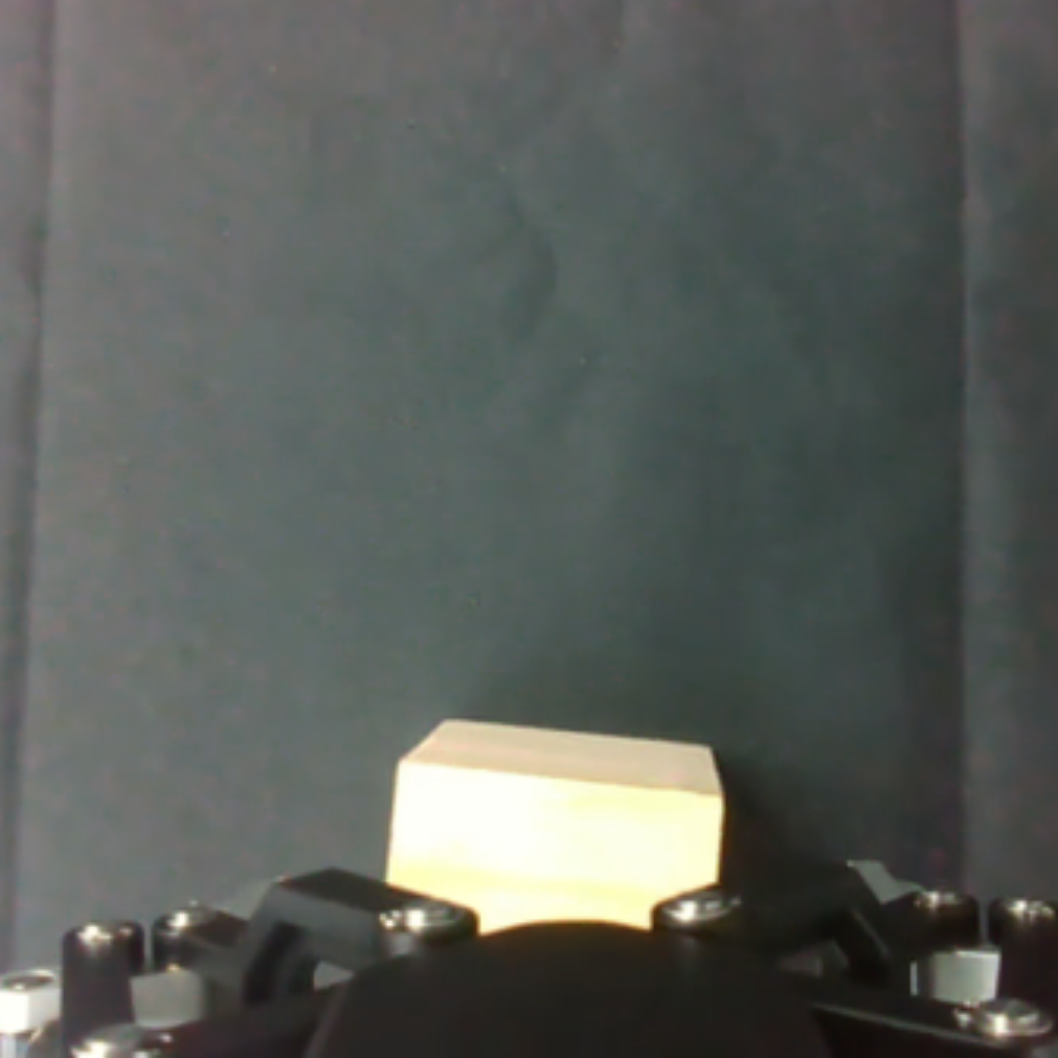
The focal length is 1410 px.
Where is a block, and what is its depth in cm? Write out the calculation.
Position in the image: (557, 824)
Opposite edges: (392, 817), (720, 850)
Span in pixels = √((720 - 392)² + (850 - 817)²) = 330 px
Real span ≈ 6.1 cm
Distance = focal length · real span / span in pixels = 1410 · 6.1 / 330 = 26.1 cm
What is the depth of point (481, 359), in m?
0.33
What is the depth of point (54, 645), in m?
0.33
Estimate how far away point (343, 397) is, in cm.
32.7
